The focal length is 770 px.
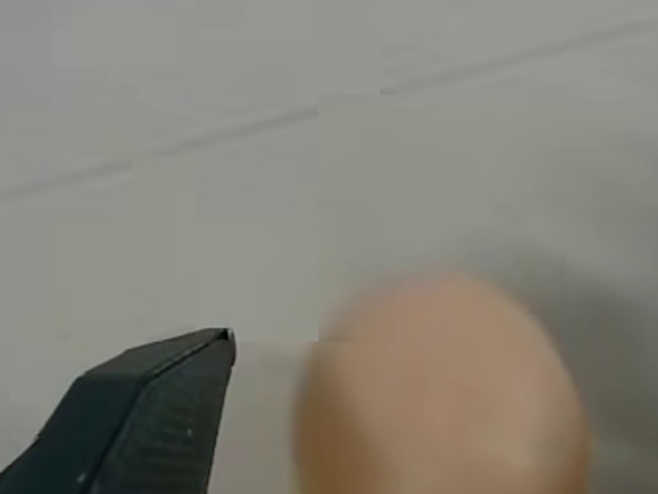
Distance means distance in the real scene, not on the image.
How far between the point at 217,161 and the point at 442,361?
9.6cm

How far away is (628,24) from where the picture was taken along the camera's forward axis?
202 mm

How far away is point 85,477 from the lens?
6.4 centimetres

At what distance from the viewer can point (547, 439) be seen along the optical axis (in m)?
0.093

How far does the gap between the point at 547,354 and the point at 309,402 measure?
0.034 metres

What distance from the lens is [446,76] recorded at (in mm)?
194

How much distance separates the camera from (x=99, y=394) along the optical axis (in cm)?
7.4

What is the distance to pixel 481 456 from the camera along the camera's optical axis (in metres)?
0.090

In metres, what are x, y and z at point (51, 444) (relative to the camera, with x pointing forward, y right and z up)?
(0.068, -0.024, -0.017)

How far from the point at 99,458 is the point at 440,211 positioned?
0.346 feet

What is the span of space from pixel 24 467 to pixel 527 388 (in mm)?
60

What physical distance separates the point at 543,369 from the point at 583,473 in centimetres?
1.5

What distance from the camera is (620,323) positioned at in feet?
0.416

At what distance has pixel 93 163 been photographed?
0.603ft

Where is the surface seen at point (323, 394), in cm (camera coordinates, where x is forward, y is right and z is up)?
(10.2, -0.1, -2.0)

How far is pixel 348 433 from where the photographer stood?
9.7 cm

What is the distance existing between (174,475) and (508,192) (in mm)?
104

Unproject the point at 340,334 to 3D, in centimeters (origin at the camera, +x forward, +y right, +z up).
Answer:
(11.0, 0.2, -1.3)
